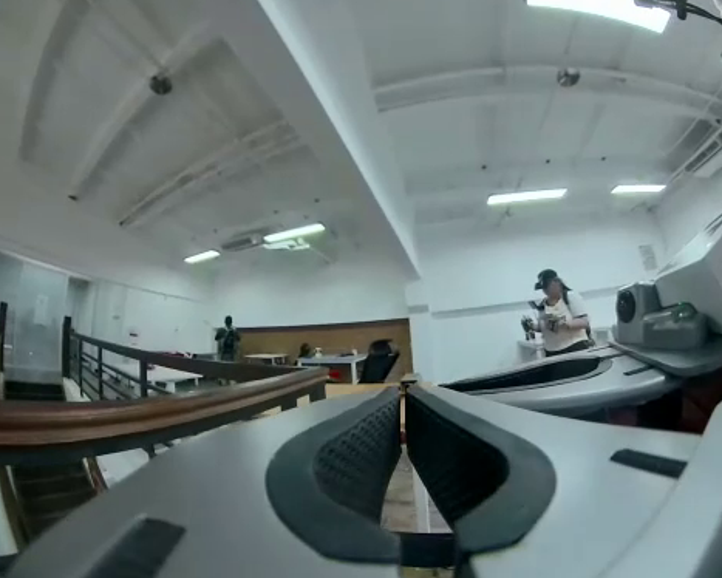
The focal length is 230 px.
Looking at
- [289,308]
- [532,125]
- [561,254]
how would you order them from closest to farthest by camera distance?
[532,125]
[561,254]
[289,308]

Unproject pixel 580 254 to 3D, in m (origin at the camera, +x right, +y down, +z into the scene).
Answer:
(4.278, -0.615, 3.380)

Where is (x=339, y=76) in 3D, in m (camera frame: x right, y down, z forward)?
(-0.177, -1.310, 1.130)

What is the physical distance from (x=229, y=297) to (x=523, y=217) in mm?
7266

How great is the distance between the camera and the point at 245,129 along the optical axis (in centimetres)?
241.3

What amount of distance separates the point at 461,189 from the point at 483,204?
834 mm

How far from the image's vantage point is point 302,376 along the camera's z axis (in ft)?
2.556

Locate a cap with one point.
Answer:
(548, 277)

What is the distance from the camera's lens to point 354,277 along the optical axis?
499.1cm

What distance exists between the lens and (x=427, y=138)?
8.388 ft

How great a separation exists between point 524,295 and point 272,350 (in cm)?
551.8

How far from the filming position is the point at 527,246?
12.493 ft

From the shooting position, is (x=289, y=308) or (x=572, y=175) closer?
(x=572, y=175)

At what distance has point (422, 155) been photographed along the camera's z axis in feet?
9.378

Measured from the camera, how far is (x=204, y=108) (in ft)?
6.713

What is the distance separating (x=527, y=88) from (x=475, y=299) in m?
3.477

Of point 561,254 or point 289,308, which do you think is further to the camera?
point 289,308

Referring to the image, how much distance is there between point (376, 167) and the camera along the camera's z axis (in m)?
1.849
